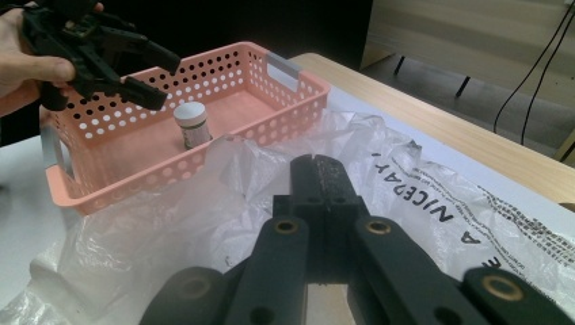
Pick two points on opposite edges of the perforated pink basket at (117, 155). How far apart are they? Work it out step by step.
Actual span ≈ 29.8 cm
Edges: (46, 167), (307, 73)
Apparent span = √((307 - 46)² + (167 - 73)²) = 277 px
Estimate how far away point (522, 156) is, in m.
0.383
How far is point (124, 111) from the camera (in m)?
0.418
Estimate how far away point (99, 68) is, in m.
0.266
